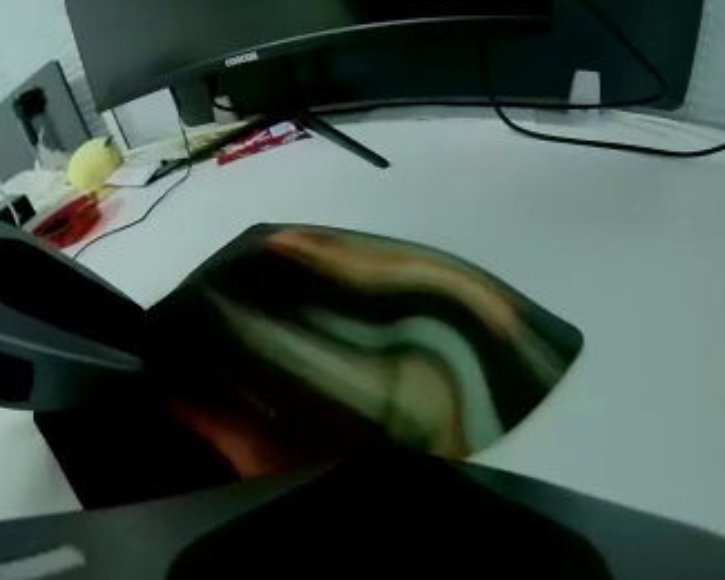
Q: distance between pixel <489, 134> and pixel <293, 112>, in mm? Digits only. 242
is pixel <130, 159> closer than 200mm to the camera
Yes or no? No.
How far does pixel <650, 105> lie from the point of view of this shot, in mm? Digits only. 291
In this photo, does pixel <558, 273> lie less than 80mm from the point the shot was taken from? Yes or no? No.
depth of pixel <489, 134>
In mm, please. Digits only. 303
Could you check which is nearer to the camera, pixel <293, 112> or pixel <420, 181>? pixel <420, 181>
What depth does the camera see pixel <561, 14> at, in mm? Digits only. 266
